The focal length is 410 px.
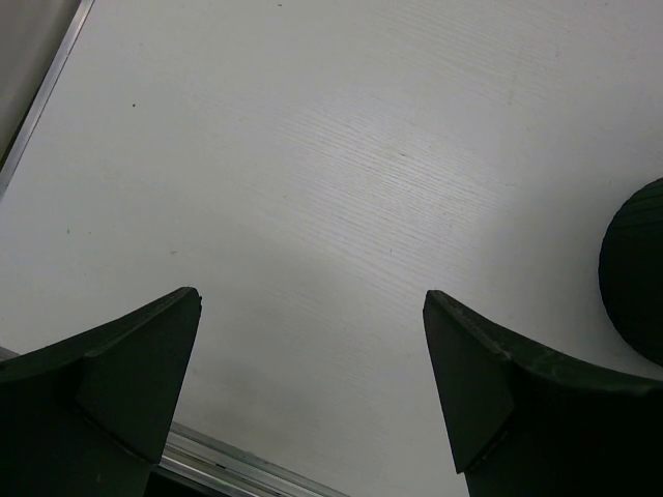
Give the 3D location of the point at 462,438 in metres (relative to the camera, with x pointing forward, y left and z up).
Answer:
(0.107, -0.037, -0.050)

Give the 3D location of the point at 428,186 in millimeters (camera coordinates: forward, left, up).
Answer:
(360, -93, 58)

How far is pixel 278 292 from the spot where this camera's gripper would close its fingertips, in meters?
0.209

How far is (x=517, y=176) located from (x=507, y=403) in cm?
32.8

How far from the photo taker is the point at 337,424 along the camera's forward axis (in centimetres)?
35.4

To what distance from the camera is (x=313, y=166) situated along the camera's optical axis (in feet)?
1.174

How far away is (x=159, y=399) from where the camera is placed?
0.379 ft

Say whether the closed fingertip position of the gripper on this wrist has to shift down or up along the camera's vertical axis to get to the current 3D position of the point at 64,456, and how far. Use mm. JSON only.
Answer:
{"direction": "down", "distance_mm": 21}

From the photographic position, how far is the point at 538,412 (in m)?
0.070

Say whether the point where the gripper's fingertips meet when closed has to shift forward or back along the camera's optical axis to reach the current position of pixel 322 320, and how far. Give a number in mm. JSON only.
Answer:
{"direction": "forward", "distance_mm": 206}

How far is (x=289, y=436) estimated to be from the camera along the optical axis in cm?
35.3

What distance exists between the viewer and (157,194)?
1.158ft

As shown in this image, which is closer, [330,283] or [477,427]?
[477,427]

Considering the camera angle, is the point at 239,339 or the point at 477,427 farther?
the point at 239,339

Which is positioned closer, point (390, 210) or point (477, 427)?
point (477, 427)

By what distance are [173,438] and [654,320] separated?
405 millimetres

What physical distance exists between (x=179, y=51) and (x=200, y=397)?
30.4 centimetres

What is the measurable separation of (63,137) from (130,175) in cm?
6.7

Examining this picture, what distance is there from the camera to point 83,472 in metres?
0.081

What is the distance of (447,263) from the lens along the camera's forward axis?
0.360 metres

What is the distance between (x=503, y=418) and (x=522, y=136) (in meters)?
0.344

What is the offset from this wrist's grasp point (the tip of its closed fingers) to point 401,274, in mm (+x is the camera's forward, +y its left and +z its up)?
(209, -74, -3)

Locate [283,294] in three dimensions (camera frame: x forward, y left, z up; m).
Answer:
(0.355, 0.035, -0.037)

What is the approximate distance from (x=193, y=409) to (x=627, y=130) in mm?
462

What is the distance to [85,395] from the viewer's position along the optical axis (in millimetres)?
81
